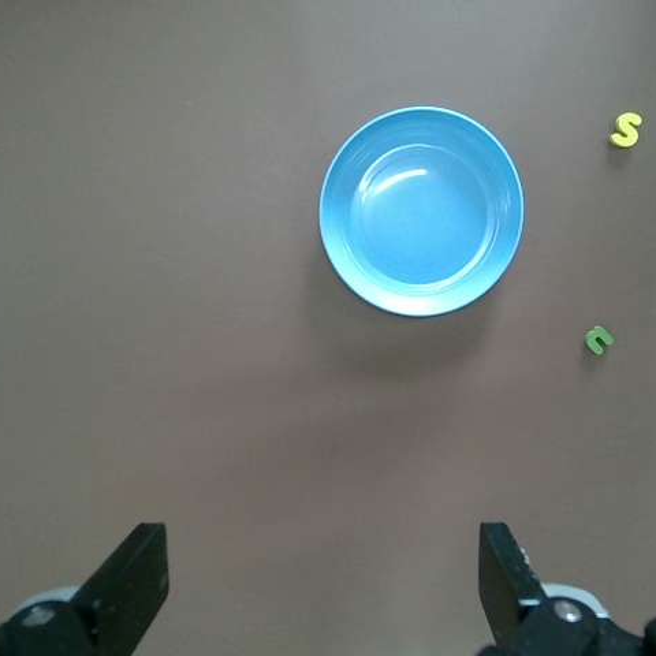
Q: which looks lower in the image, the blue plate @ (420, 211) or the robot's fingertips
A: In the image, the robot's fingertips appear lower than the blue plate @ (420, 211).
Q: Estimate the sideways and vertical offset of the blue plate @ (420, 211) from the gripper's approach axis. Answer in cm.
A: Go 7.1 centimetres right and 15.2 centimetres up.
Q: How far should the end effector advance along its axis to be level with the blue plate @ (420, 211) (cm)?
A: 37.6 centimetres along the approach axis.
